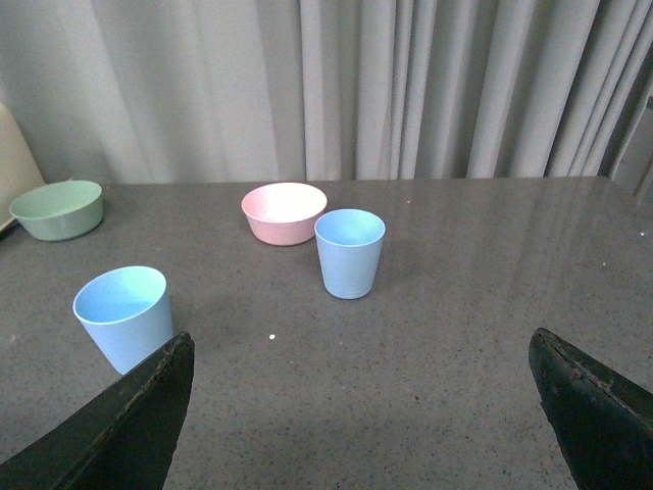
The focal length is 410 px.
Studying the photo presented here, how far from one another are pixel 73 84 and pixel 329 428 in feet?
2.17

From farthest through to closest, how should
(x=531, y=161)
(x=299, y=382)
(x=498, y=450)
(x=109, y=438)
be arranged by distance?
(x=531, y=161), (x=299, y=382), (x=498, y=450), (x=109, y=438)

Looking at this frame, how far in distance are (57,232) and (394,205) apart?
1.651 feet

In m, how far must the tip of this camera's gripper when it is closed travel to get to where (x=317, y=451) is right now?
0.25

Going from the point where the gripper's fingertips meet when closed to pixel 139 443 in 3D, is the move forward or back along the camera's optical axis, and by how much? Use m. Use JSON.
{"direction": "back", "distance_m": 0.026}

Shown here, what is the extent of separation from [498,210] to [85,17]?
0.68m

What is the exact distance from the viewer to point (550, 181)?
0.75m

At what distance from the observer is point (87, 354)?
1.302ft

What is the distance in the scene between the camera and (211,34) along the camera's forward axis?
60.6 cm

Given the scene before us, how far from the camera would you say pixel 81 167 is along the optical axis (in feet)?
2.41

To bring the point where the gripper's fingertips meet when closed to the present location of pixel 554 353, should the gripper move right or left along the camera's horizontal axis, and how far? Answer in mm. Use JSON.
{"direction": "right", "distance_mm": 43}

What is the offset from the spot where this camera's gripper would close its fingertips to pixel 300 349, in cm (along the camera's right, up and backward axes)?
(-3.4, -7.6, -30.1)

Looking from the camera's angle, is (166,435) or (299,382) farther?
(299,382)

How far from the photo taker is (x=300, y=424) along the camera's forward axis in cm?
33.3

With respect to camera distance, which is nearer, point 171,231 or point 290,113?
point 171,231

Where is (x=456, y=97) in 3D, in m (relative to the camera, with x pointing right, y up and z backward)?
(0.214, 0.252, -0.668)

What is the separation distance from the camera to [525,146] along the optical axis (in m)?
0.71

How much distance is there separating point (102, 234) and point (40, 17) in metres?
0.33

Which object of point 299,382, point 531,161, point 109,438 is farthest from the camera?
point 531,161

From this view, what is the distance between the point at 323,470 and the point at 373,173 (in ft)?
1.75

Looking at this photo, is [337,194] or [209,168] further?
[209,168]

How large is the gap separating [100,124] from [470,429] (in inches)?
27.67

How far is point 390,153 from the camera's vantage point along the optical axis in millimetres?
715

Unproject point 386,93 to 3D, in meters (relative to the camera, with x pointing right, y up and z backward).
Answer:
(0.093, 0.246, -0.636)

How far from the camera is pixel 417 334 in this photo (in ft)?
1.37

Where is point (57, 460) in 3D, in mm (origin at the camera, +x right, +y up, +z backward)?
(-40, -32, -60)

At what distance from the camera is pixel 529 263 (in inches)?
20.66
